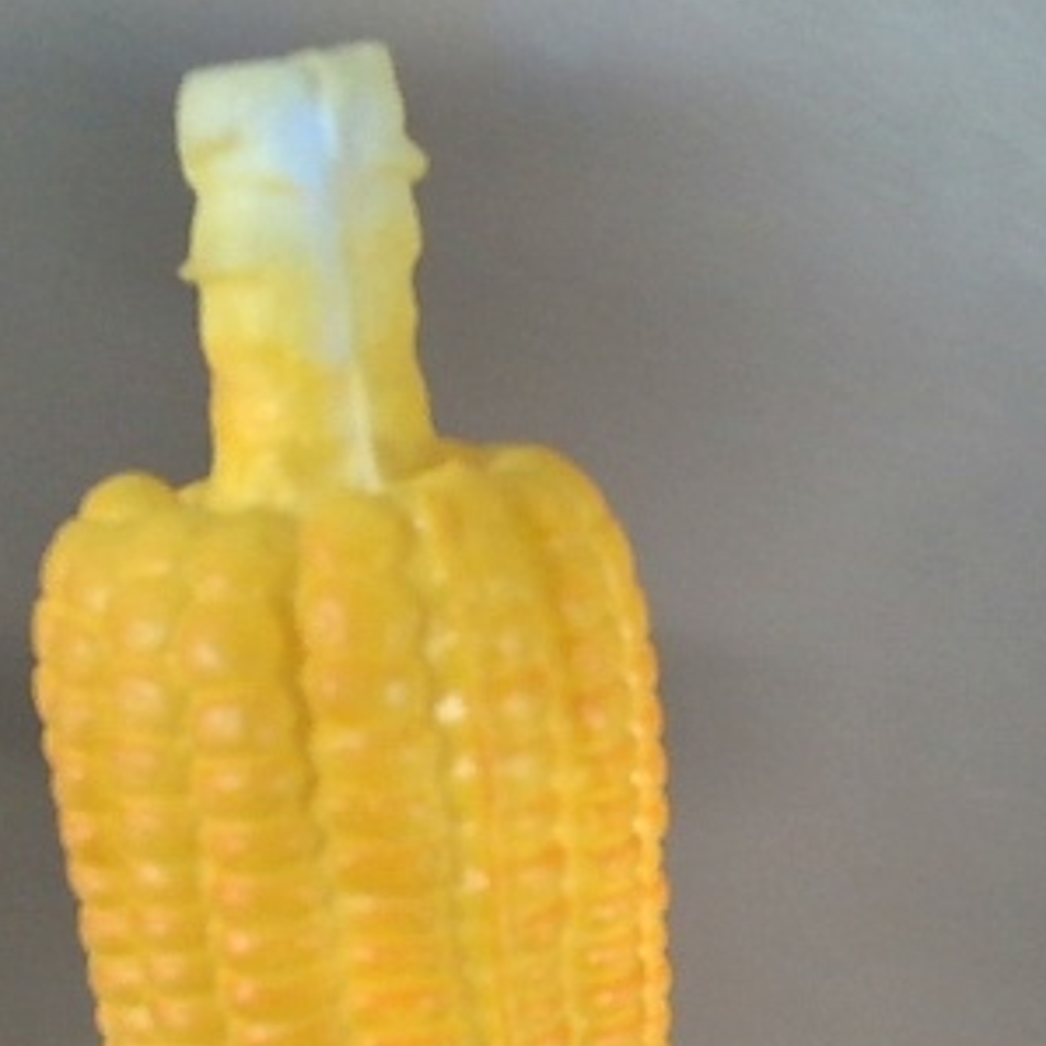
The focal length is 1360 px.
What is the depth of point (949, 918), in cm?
28.1
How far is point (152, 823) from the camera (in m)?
0.10
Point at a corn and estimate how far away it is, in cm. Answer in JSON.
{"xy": [351, 673], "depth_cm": 9.4}
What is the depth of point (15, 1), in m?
0.23
